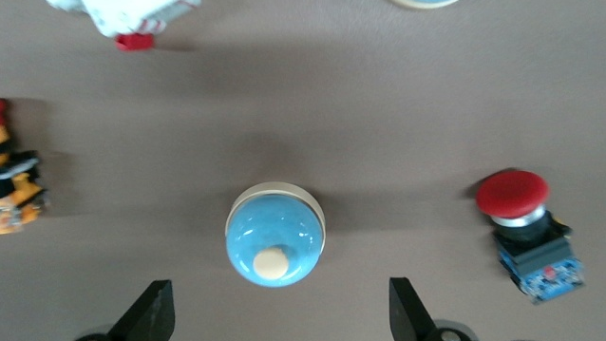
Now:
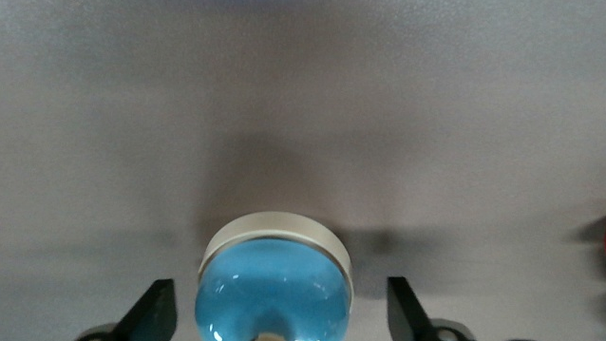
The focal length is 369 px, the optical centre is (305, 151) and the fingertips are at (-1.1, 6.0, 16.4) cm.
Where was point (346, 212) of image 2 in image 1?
[319, 181]
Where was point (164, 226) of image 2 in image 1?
[206, 193]
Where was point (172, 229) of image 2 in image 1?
[211, 195]
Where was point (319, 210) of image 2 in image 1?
[303, 180]
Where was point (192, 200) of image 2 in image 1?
[224, 175]
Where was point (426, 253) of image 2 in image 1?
[370, 207]
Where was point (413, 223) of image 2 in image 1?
[361, 188]
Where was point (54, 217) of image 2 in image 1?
[136, 189]
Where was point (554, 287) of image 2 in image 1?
[453, 230]
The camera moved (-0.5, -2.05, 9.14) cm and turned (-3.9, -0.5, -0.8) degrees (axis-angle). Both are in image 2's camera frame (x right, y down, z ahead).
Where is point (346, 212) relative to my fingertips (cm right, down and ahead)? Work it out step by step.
Match in image 1: (319, 181)
Lens distortion: small
Corrected for the turn = (319, 181) rotated by (3.9, 0.5, 0.8) degrees = (322, 156)
Shift in y = 156 - 212 = -56 px
Pixels from centre = 156 - 151 = 5 px
Depth = (focal length * move down - pixels from centre * move ahead) / shift = (369 * (-2.05) - 5 * 9.14) / (-56) = (-756.45 - 45.7) / (-56) = -802.15 / (-56) = 14.3 cm
Right of the camera = (x - centre x) * depth / focal length = (346 - 305) * 14.3 / 369 = 1.6 cm
Down from the camera = (y - centre y) * depth / focal length = (212 - 151) * 14.3 / 369 = 2.4 cm
From the fingertips = (right, down, depth) - fingertips = (1.6, 2.4, 14.3) - (-1.1, 6.0, 16.4) = (2.7, -3.6, -2.1) cm
Between the fingers? no
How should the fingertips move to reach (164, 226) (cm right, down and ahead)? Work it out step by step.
Match in image 1: (206, 193)
Lens distortion: small
Corrected for the turn = (206, 193) rotated by (3.9, 0.5, 0.8) degrees = (210, 166)
Shift in y = 166 - 226 = -60 px
Pixels from centre = 166 - 151 = 15 px
Depth = (focal length * move down - pixels from centre * move ahead) / shift = (369 * (-2.05) - 15 * 9.14) / (-60) = (-756.45 - 137.1) / (-60) = -893.55 / (-60) = 14.9 cm
Right of the camera = (x - centre x) * depth / focal length = (164 - 305) * 14.9 / 369 = -5.7 cm
Down from the camera = (y - centre y) * depth / focal length = (226 - 151) * 14.9 / 369 = 3.0 cm
From the fingertips = (right, down, depth) - fingertips = (-5.7, 3.0, 14.9) - (-1.1, 6.0, 16.4) = (-4.6, -3.0, -1.5) cm
Between the fingers? no
